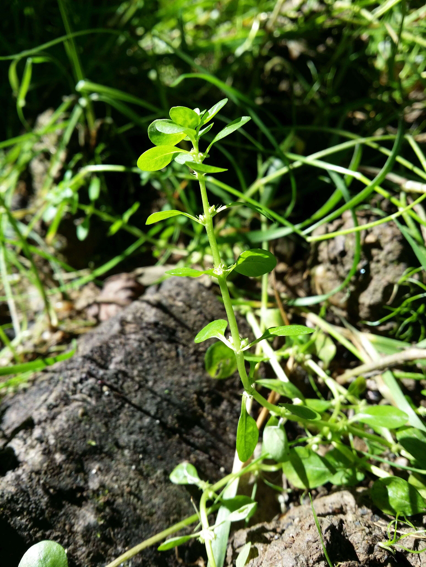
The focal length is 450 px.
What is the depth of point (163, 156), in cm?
9.7
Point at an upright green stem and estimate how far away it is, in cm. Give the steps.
Location: (222, 286)
Edges: (197, 173), (250, 393)
Span in pixels = √((250 − 197)² + (393 − 173)²) = 226 px
Actual span ≈ 5.1 cm
Depth = focal length × actual span / span in pixels = 450 × 5.1 / 226 = 10.2 cm
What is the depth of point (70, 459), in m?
0.132
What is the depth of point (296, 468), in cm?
12.8
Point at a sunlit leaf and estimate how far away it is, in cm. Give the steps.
Location: (283, 332)
Edges: (247, 346), (313, 329)
Span in pixels = √((313 − 247)² + (346 − 329)²) = 68 px
Actual span ≈ 1.5 cm
Depth = focal length × actual span / span in pixels = 450 × 1.5 / 68 = 9.9 cm
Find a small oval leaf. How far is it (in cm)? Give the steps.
Location: (246, 435)
Edges: (245, 398), (245, 462)
Span in pixels = 462 − 398 = 64 px
Actual span ≈ 1.5 cm
Depth = focal length × actual span / span in pixels = 450 × 1.5 / 64 = 10.5 cm
